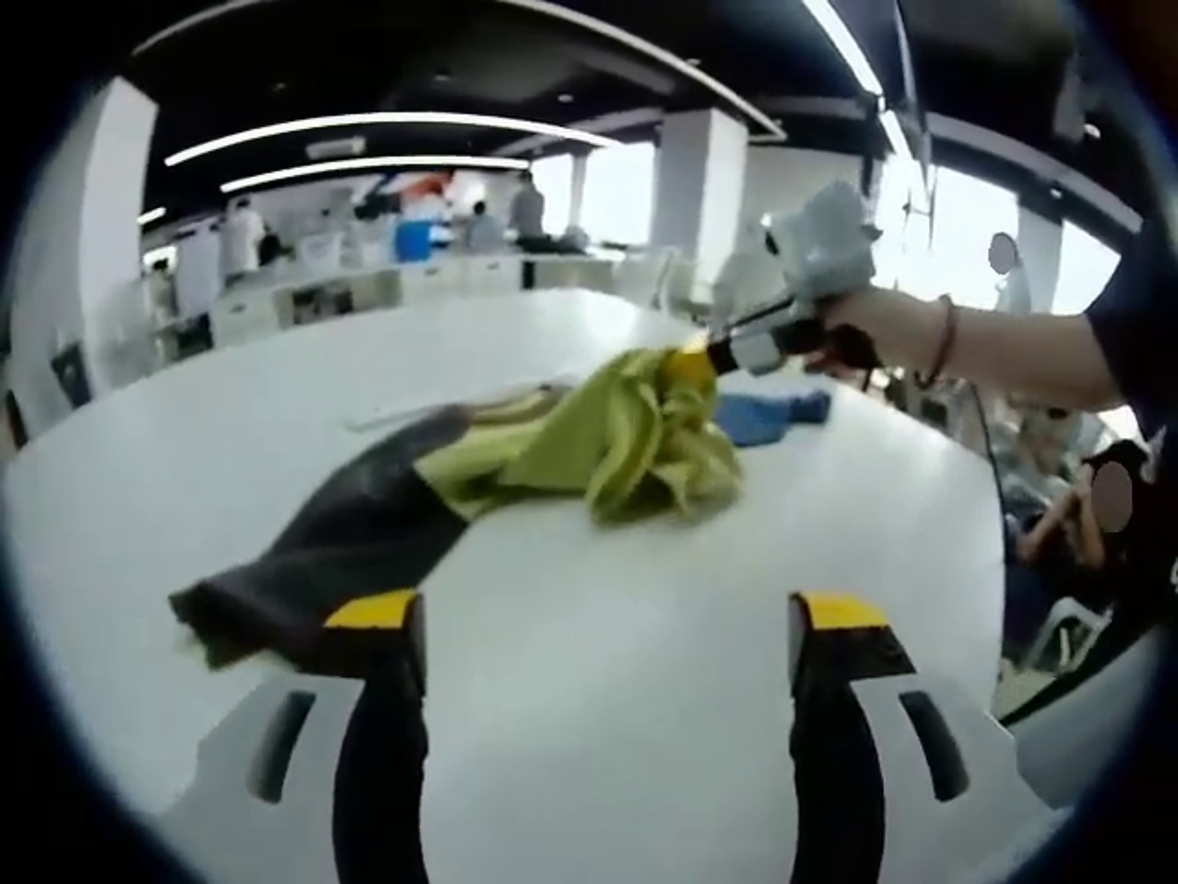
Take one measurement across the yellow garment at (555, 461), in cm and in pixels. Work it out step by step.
True size ~ 20.6 cm
Edges: (443, 495), (711, 415)
Apparent size = sqrt((711 - 443)**2 + (495 - 415)**2) = 280 px
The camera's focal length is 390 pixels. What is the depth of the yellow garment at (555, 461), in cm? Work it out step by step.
Depth = focal length * true size / apparent size = 390 * 20.6 / 280 = 28.7 cm
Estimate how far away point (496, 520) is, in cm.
26.2
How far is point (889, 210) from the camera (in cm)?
291.9
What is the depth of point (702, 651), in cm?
18.4
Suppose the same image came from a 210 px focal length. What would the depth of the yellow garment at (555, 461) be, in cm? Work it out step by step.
Depth = focal length * true size / apparent size = 210 * 20.6 / 280 = 15.4 cm
